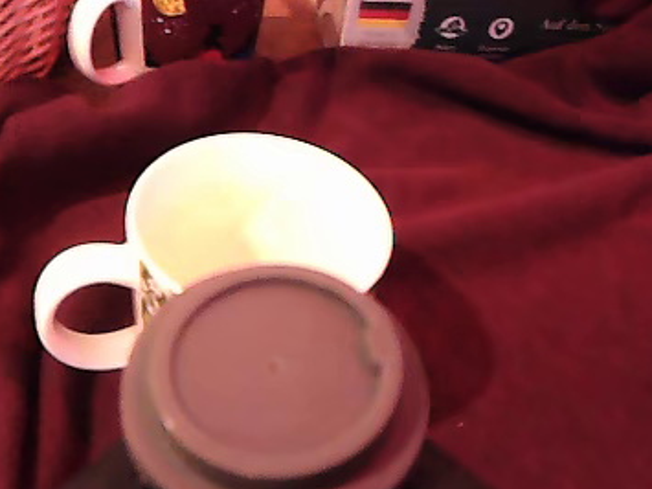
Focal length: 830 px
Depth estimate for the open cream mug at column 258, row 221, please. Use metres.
0.302 m
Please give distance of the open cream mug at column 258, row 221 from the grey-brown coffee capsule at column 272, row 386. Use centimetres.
21.1 cm
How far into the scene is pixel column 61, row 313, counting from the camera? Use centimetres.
30.0 cm
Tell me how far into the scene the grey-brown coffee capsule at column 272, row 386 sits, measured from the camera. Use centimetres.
9.3 cm
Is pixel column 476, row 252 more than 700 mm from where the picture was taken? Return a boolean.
false
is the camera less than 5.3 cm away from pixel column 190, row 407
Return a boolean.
false
